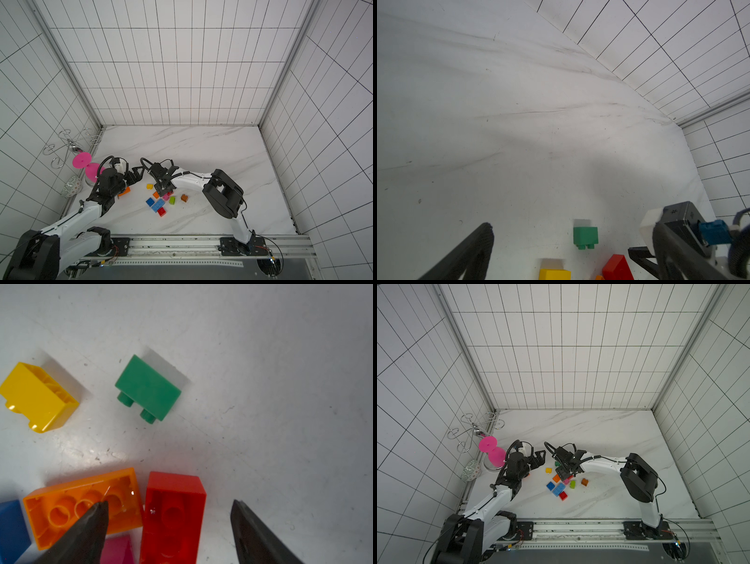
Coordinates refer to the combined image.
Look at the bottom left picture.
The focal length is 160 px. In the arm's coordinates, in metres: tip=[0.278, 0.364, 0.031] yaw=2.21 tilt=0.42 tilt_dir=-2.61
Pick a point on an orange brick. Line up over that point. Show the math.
Orange brick: at (61, 508)
Spot straight below the gripper: (171, 511)
Offset right in the picture ≈ -0.068 m
Offset up in the picture ≈ -0.002 m
Picture right, in the arm's axes = (cos(yaw), sin(yaw)) = (cos(2.21), sin(2.21)) = (-0.597, 0.803)
Picture up, in the arm's axes = (-sin(yaw), cos(yaw)) = (-0.803, -0.597)
Move = offset right × picture right + offset up × picture up = -0.068 × (-0.597, 0.803) + (-0.002) × (-0.803, -0.597) = (0.042, -0.053) m
Goal = tip + move = (0.278, 0.364) + (0.042, -0.053) = (0.320, 0.311) m
Length of the move = √(0.042² + (-0.053)²) = 0.068 m
Lined up already (within 0.02 m)? 0.068 ≥ 0.02, so no
